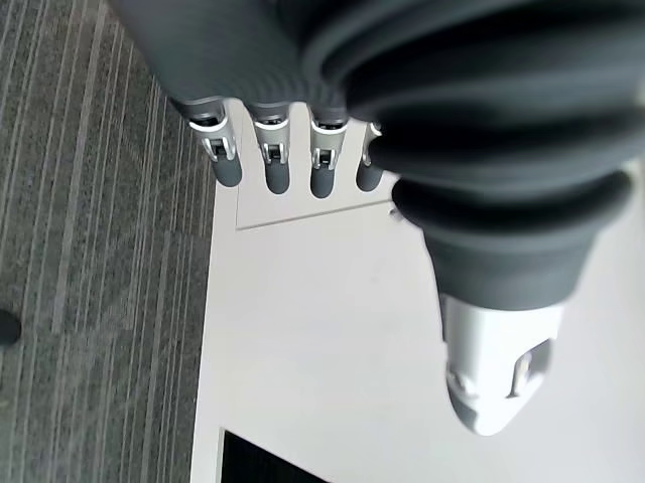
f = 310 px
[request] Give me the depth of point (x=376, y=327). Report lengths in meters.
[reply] 0.426 m.
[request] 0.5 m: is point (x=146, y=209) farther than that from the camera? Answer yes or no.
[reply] Yes.
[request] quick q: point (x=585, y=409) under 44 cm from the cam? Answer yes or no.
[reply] Yes.
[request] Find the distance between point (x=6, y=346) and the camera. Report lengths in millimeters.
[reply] 448 mm.
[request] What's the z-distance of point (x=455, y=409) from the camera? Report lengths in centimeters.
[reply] 8.2 cm.
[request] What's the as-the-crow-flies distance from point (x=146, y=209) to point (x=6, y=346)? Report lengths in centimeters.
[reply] 30.0 cm.
